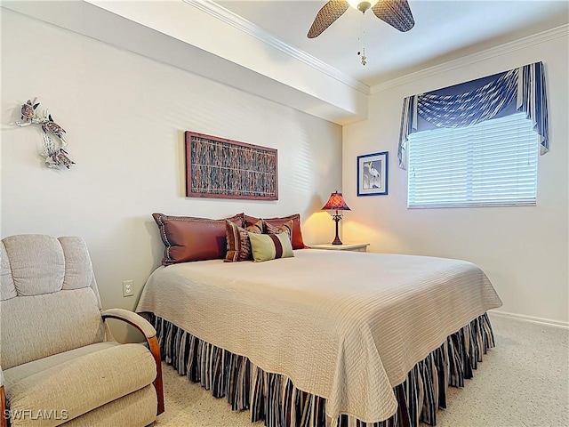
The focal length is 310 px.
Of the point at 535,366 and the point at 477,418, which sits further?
the point at 535,366

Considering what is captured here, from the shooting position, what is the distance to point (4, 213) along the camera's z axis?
6.26ft

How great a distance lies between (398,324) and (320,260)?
1.17 metres

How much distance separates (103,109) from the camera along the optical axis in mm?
2334

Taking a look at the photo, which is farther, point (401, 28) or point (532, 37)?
point (532, 37)

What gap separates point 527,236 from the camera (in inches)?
122

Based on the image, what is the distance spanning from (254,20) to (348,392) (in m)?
2.80

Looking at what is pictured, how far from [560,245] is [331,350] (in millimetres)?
2914

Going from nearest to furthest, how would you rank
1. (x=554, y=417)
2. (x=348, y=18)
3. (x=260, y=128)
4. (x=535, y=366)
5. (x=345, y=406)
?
(x=345, y=406) < (x=554, y=417) < (x=535, y=366) < (x=348, y=18) < (x=260, y=128)

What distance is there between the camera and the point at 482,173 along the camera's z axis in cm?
338

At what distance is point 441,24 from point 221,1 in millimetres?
1883

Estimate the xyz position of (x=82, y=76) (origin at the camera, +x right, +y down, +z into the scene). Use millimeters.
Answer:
(-1444, -981, 2236)

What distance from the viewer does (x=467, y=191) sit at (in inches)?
137

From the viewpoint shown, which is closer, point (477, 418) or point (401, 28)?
point (477, 418)

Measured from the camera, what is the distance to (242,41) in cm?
273

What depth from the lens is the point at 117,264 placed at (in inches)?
94.6

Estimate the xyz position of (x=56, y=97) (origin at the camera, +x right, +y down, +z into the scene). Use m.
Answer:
(-1.54, -0.78, 2.12)

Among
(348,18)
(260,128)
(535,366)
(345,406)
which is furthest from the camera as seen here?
(260,128)

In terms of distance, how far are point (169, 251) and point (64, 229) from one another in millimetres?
710

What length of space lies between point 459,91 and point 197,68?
278cm

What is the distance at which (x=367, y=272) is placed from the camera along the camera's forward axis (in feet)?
6.38

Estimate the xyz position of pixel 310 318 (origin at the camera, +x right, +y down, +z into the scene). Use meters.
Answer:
(0.11, 0.46, 1.37)

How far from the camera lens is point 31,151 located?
6.61 feet
